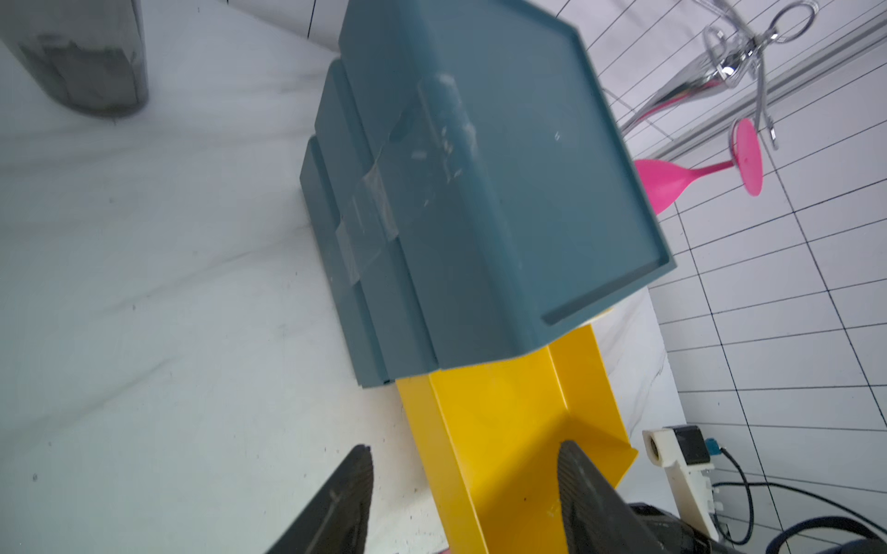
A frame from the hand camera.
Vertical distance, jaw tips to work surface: 21.8 cm.
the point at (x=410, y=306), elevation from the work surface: 14.6 cm.
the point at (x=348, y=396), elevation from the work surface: 0.0 cm.
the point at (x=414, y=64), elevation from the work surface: 21.3 cm.
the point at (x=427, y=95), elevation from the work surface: 21.4 cm.
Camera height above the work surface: 30.6 cm.
